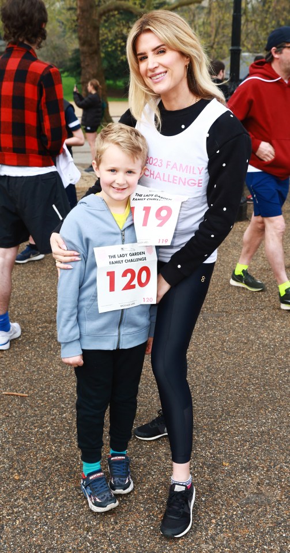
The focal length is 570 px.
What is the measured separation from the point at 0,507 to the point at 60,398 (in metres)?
0.94

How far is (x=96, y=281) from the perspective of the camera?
2258 mm

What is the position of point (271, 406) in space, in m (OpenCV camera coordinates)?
(0.71, 0.73, 3.24)

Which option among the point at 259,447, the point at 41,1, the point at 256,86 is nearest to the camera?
the point at 259,447

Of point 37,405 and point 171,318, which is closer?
point 171,318

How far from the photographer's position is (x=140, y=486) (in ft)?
8.61

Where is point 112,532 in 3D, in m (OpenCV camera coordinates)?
(-0.13, 1.05, 2.35)

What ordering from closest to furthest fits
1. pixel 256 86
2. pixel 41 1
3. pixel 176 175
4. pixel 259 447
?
pixel 176 175, pixel 259 447, pixel 41 1, pixel 256 86

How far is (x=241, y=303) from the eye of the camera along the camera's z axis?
479cm

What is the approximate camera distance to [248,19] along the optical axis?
17.2m

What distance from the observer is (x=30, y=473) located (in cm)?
272

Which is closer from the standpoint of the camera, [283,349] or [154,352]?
[154,352]

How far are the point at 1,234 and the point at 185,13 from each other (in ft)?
74.6

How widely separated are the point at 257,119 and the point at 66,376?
8.18 feet

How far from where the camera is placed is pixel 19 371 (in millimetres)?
3713

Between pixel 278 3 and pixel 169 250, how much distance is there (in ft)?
74.3

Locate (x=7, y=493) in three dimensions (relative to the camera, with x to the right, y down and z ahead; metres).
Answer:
(-0.62, 0.98, 2.58)

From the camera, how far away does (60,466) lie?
2775 millimetres

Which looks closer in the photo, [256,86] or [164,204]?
[164,204]

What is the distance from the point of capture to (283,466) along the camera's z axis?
272cm

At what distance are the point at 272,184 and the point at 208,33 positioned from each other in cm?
2019

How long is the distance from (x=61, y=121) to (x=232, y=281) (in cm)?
227

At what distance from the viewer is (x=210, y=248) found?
2.23 m
